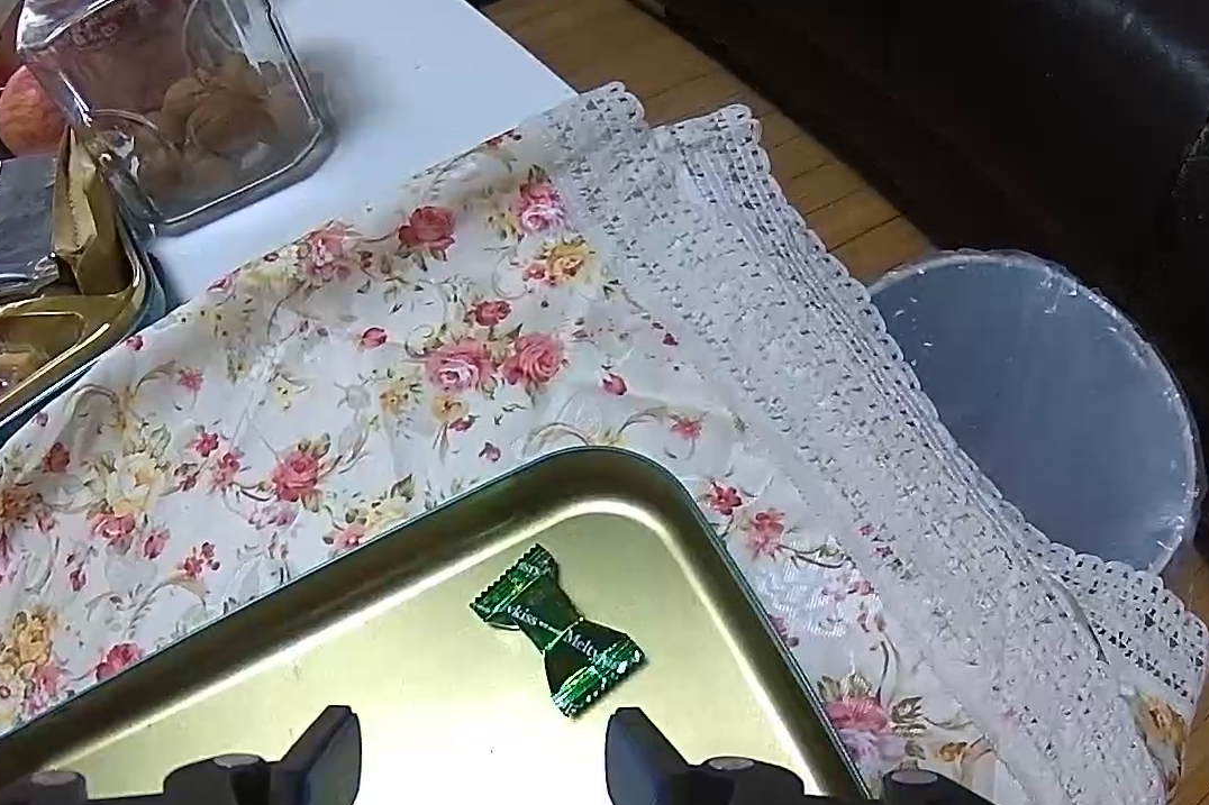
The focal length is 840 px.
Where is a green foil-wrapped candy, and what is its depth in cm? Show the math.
Pixel: (560, 633)
Endpoints: (504, 571), (611, 691)
Size in pixels = √((611 - 504)² + (691 - 571)²) = 161 px
Actual size ≈ 5.8 cm
Depth = focal length × actual size / size in pixels = 840 × 5.8 / 161 = 30.3 cm
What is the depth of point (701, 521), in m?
0.27
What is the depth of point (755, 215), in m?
0.36
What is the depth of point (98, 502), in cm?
36.5
